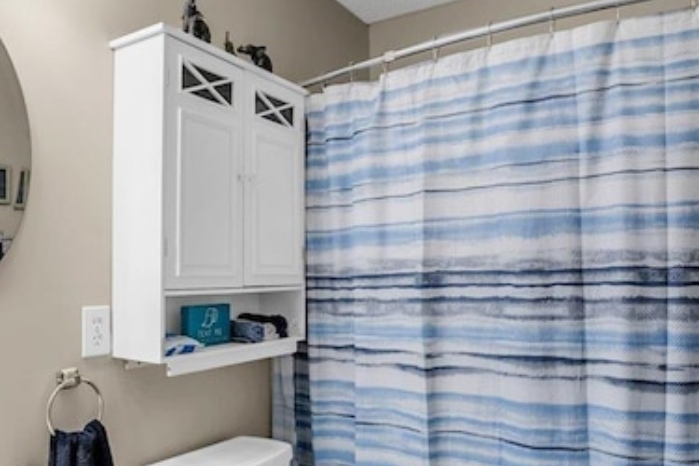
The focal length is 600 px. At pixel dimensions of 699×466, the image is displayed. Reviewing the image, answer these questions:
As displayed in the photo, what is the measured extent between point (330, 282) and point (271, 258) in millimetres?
253

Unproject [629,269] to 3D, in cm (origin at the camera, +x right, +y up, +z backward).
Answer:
(68, -9, -155)

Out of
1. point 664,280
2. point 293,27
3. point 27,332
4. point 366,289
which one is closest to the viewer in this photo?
point 27,332

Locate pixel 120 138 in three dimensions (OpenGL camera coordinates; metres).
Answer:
(-0.60, 0.24, -1.51)

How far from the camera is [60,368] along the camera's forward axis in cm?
135

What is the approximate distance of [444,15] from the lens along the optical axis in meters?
2.74

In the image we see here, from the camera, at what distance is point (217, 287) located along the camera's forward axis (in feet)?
5.27

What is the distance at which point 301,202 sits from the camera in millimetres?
2002

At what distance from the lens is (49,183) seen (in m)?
1.36

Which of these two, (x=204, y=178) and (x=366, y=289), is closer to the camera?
(x=204, y=178)

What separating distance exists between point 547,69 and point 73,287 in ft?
4.44

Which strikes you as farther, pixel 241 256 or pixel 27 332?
pixel 241 256

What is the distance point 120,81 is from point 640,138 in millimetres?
1308

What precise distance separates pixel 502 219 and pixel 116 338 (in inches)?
42.8

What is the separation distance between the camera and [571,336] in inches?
63.7

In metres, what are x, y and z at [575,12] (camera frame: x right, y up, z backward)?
(0.58, 0.57, -1.69)

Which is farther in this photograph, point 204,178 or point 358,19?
point 358,19

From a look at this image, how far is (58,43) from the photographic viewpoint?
1.41m

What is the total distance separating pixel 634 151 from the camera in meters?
1.57

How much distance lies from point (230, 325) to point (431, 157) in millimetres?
792

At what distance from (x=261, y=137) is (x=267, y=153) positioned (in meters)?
0.06

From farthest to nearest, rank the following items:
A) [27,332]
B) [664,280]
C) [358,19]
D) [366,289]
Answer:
[358,19] > [366,289] > [664,280] > [27,332]

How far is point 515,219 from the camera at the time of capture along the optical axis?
1.70 m
